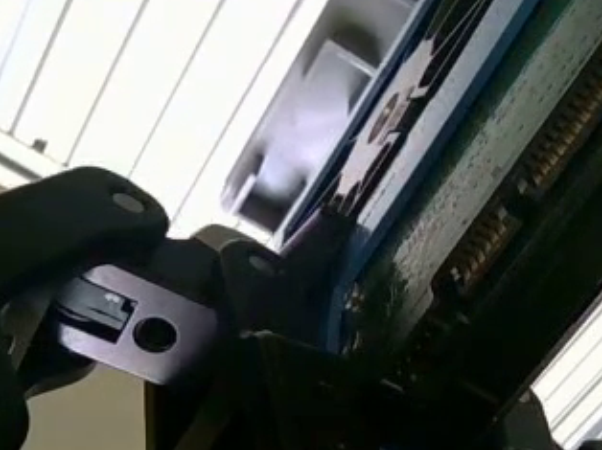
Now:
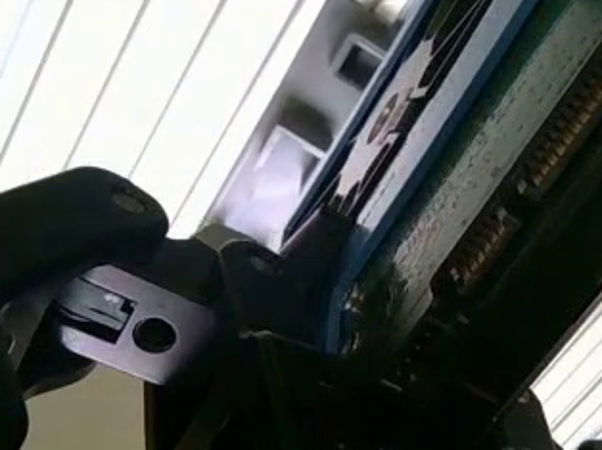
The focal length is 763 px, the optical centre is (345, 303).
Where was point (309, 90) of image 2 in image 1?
[359, 8]
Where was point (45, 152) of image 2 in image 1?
[79, 77]
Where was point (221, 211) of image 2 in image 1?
[258, 148]
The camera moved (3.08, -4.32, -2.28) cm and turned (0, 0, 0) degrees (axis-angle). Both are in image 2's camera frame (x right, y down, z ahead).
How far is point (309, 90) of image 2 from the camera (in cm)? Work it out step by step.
Same point in image 1: (359, 8)
Lens distortion: small
Corrected for the turn = (359, 8) rotated by (0, 0, 0) degrees = (359, 8)
Shift in y = 8 - 90 = -82 px
Pixels from centre = 8 - 303 = -295 px
Depth = (focal length * move down - pixels from centre * move ahead) / shift = (763 * (-4.32) - (-295) * (-2.28)) / (-82) = (-3296.16 - 672.6) / (-82) = -3968.76 / (-82) = 48.4 cm
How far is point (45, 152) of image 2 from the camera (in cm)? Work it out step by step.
Same point in image 1: (79, 77)
Lens distortion: small
Corrected for the turn = (79, 77) rotated by (0, 0, 0) degrees = (79, 77)
Shift in y = 77 - 152 = -75 px
Pixels from centre = 77 - 303 = -226 px
Depth = (focal length * move down - pixels from centre * move ahead) / shift = (763 * (-4.32) - (-226) * (-2.28)) / (-75) = (-3296.16 - 515.28) / (-75) = -3811.44 / (-75) = 50.8 cm
